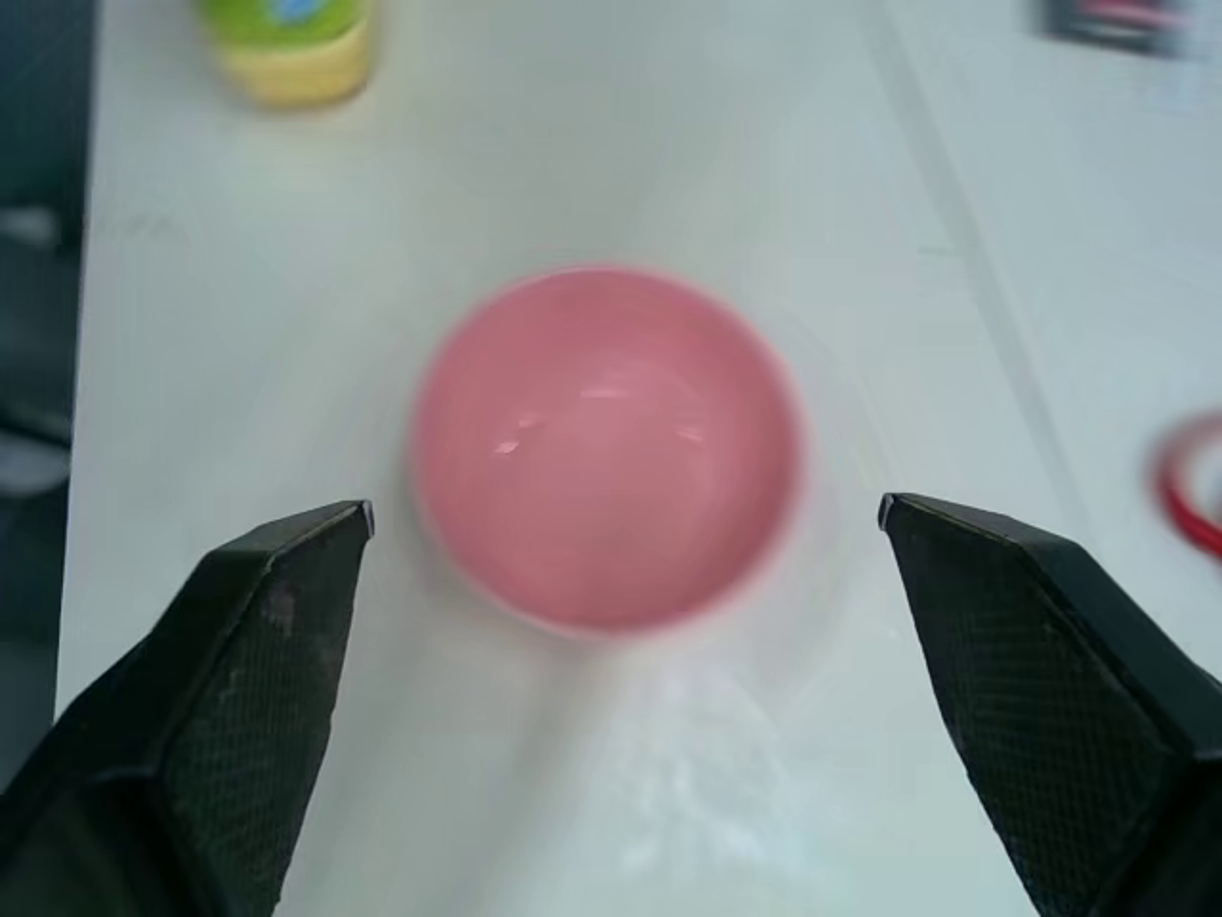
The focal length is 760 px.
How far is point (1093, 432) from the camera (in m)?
0.325
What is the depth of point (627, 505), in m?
0.277
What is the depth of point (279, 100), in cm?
32.8
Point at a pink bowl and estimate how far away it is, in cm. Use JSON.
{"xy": [602, 446], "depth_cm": 28.4}
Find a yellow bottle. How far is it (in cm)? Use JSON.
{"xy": [293, 42], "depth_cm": 30.3}
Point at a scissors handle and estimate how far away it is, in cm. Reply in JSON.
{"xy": [1188, 482], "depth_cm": 31.5}
